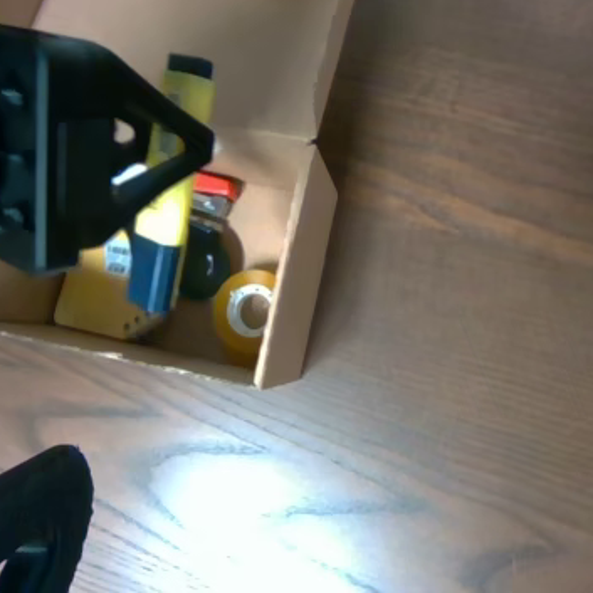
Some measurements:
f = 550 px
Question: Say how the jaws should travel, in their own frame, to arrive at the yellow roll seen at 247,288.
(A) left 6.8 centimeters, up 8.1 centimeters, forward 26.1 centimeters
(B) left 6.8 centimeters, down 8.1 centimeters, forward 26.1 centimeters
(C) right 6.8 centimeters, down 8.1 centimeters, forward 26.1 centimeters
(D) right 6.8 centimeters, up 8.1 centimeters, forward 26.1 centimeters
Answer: B

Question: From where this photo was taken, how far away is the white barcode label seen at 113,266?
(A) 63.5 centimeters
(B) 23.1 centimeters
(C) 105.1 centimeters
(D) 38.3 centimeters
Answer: D

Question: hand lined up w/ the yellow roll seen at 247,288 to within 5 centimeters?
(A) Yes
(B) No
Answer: B

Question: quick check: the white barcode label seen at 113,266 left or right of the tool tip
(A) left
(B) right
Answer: A

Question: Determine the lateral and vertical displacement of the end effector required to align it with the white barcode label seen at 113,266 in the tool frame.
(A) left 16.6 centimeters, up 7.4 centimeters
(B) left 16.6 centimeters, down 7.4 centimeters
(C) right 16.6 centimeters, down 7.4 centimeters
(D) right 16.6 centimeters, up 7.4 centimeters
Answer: B

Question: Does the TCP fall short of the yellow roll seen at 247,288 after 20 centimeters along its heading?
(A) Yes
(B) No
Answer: A

